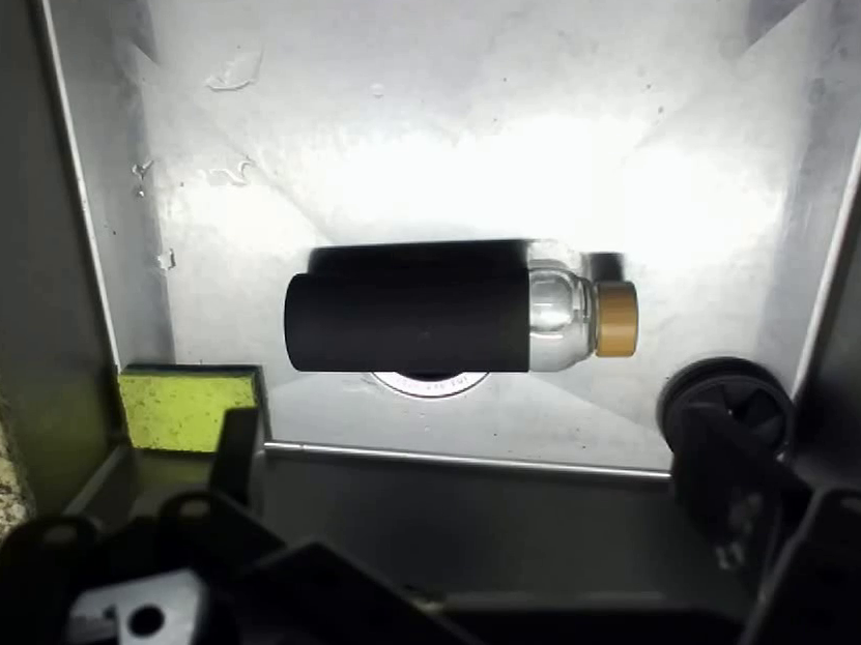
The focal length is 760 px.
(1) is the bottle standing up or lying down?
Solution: it's lying on its side.
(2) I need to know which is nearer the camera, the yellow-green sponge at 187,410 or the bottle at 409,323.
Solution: the bottle
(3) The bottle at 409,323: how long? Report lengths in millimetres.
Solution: about 234 mm
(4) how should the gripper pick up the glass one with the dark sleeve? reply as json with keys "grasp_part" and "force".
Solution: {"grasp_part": "black sleeve", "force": "gentle but firm"}
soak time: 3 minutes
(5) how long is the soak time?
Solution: the soak time is 3 minutes.
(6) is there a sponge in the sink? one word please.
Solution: yes
